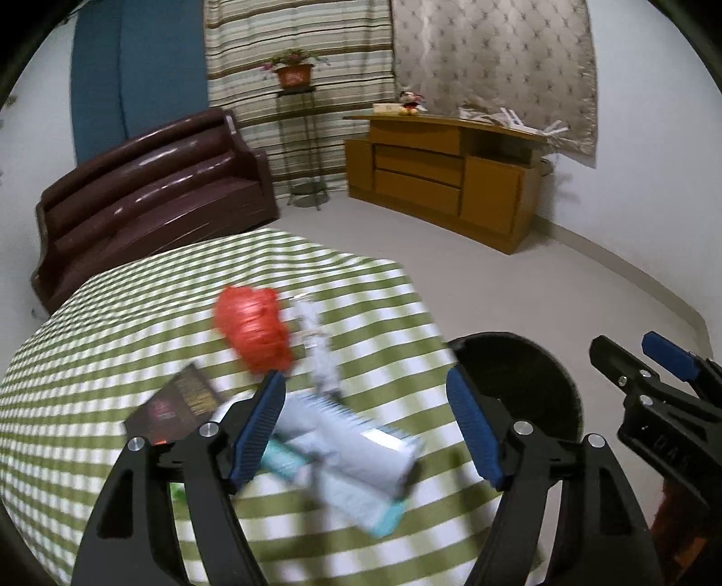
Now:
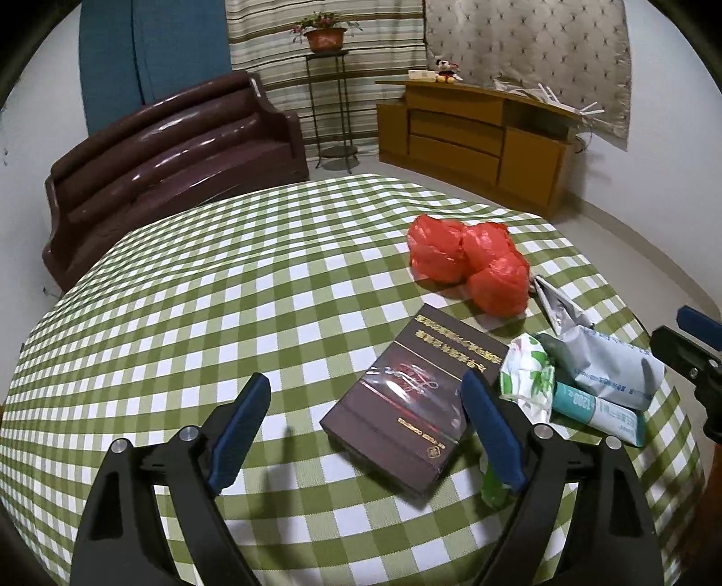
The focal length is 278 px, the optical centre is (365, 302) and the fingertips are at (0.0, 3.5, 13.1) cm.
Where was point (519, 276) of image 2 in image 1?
[268, 339]
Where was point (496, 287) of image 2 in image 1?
[244, 350]
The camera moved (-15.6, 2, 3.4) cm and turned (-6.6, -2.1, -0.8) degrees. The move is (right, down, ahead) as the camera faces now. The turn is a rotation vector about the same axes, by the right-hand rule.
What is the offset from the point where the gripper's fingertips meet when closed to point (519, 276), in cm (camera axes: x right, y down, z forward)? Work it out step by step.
Same point in image 1: (268, 339)
Lens distortion: too large to triangulate
Estimated depth ~ 14.6 cm
Right of the camera ~ 9.1 cm
Down from the camera ~ -1.6 cm
Offset = (right, down, depth) - fingertips = (9.1, -1.6, 14.6) - (0.0, 3.5, 13.1) = (9.1, -5.1, 1.5) cm
Between the fingers? no
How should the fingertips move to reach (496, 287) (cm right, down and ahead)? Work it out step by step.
Same point in image 1: (244, 350)
Lens distortion: too large to triangulate
Estimated depth ~ 14.9 cm
Right of the camera ~ 7.7 cm
Down from the camera ~ -0.9 cm
Offset = (right, down, depth) - fingertips = (7.7, -0.9, 14.9) - (0.0, 3.5, 13.1) = (7.7, -4.4, 1.8) cm
Between the fingers? no
